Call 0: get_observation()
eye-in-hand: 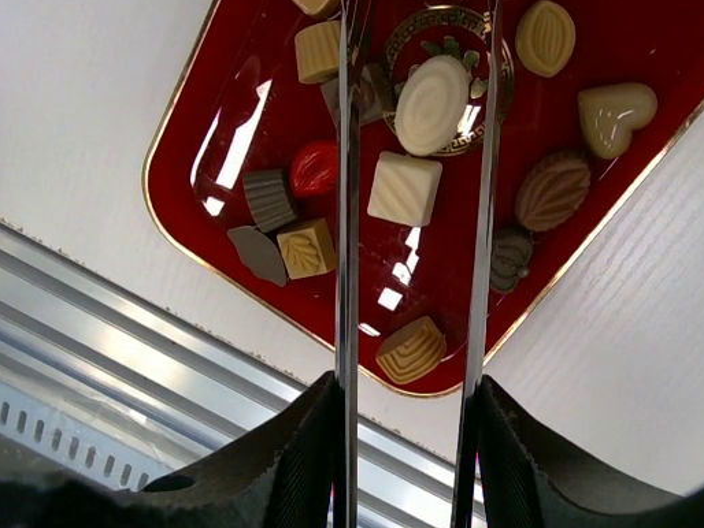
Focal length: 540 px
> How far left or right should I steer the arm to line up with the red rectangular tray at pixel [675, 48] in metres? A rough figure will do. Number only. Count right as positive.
0.10
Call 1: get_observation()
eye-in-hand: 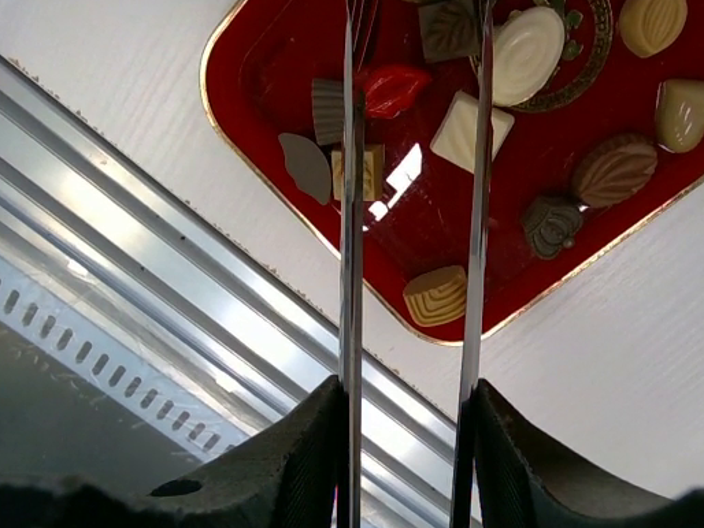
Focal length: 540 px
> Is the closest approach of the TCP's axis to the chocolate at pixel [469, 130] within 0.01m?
No
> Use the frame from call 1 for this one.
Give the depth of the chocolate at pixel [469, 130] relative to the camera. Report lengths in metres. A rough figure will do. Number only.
0.21
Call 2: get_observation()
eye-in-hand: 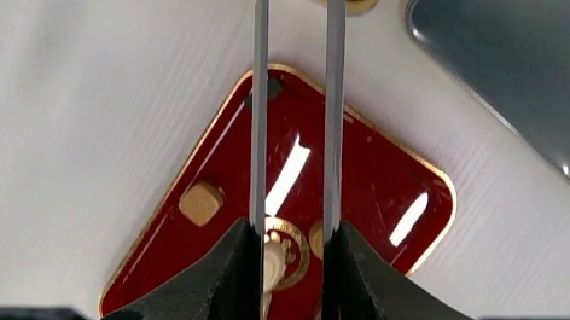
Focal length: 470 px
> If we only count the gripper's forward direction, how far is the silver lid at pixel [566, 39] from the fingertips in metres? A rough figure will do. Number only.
0.17
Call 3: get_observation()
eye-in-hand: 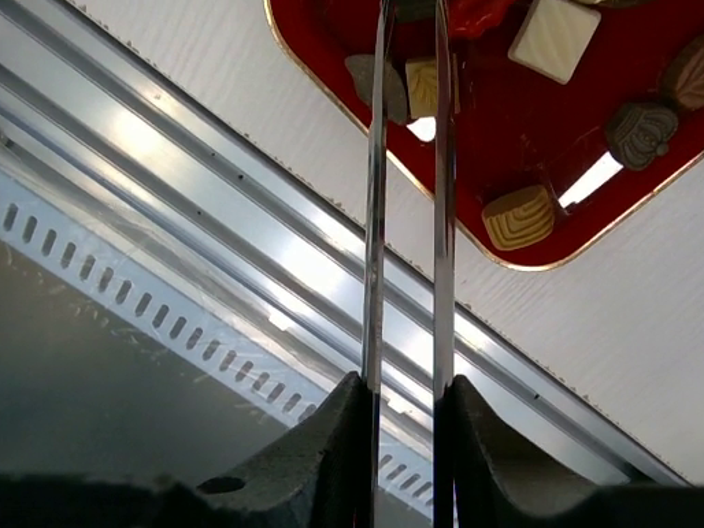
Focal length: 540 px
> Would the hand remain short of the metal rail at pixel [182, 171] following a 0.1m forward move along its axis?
Yes
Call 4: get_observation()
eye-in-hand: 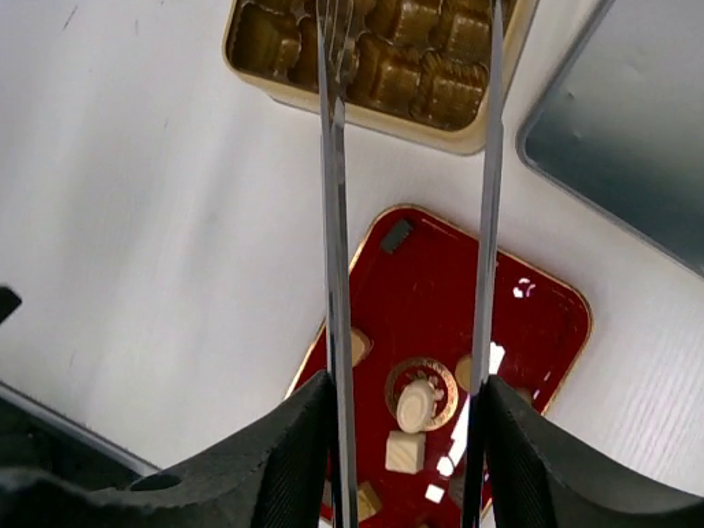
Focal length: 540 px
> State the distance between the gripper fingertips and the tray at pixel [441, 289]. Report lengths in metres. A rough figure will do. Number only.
0.24
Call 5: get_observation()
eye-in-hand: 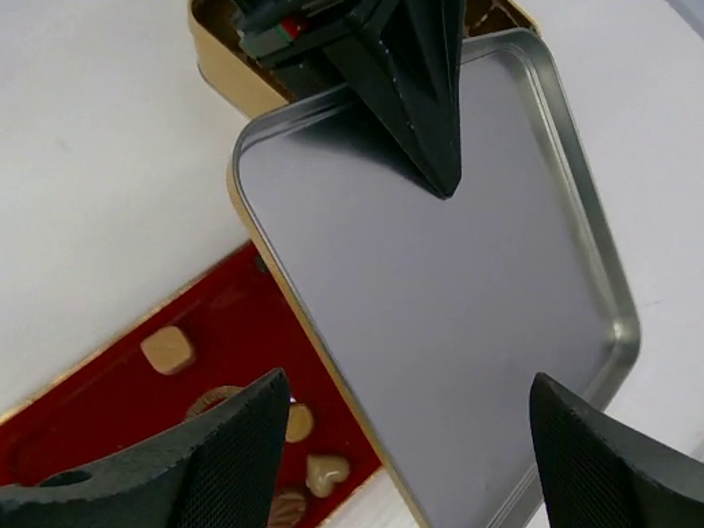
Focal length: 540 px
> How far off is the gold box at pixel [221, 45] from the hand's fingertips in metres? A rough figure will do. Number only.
0.28
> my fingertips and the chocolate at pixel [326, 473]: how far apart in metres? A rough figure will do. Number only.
0.21
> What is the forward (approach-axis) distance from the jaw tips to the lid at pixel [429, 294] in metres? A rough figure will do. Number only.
0.06
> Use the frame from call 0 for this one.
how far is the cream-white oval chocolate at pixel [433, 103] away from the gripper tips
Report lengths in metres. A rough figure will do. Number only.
0.11
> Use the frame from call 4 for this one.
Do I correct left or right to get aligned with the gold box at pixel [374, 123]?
left
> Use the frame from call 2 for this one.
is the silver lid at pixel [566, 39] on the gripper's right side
Yes
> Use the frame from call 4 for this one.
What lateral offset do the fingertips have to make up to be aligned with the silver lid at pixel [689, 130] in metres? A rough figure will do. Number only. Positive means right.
0.18
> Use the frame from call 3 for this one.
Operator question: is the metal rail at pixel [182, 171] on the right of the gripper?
No
